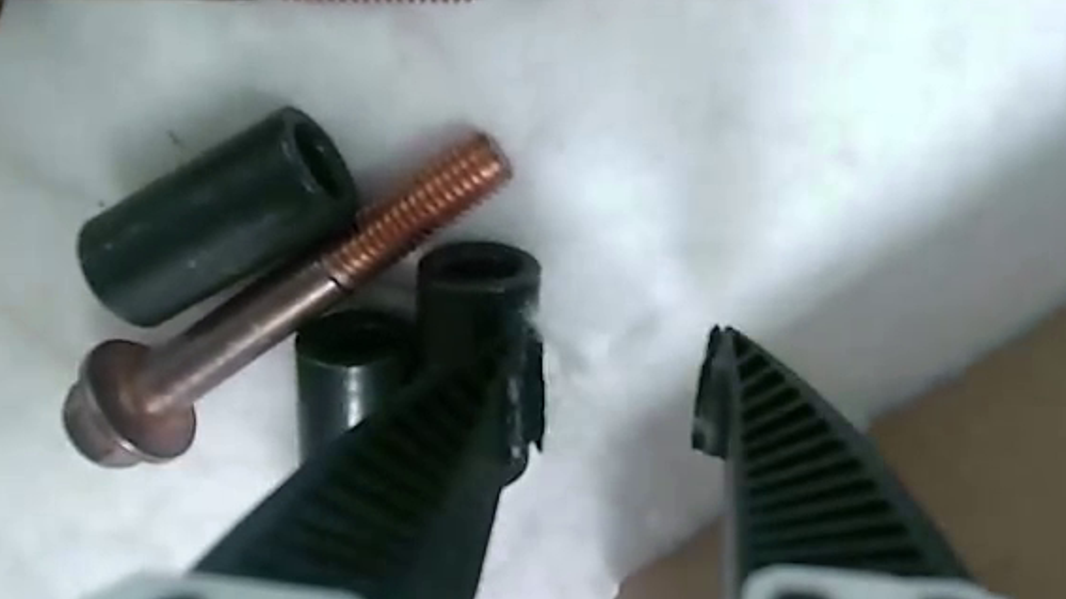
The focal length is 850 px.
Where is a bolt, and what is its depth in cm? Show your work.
Location: (287, 300)
Edges: (70, 439), (453, 221)
Apparent span = sqrt((453 - 70)^2 + (439 - 221)^2) = 441 px
Physical span: about 6.2 cm
Distance from the camera = focal length * physical span / apparent span = 850 * 6.2 / 441 = 12.0 cm
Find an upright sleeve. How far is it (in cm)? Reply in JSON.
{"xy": [477, 289], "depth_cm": 11.8}
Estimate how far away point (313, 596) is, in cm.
7.7
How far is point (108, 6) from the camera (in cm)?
11.4
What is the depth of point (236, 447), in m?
0.14
